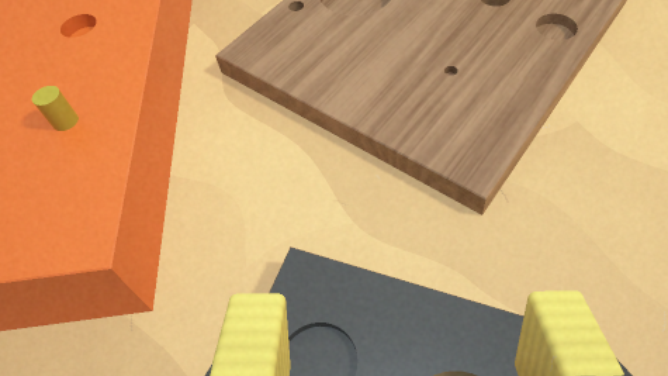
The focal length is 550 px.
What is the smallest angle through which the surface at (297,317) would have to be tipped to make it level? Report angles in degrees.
0
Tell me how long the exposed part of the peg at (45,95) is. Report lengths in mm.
14
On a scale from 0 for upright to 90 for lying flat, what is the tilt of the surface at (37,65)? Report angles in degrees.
90
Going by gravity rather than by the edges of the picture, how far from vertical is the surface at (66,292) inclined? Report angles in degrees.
0
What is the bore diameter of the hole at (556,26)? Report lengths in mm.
18
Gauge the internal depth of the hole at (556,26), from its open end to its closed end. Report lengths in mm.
6
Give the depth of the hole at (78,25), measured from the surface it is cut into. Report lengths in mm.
7
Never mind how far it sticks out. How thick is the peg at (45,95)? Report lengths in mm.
9
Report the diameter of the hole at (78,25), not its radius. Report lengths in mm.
15
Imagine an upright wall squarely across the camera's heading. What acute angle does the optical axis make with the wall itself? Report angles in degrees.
34
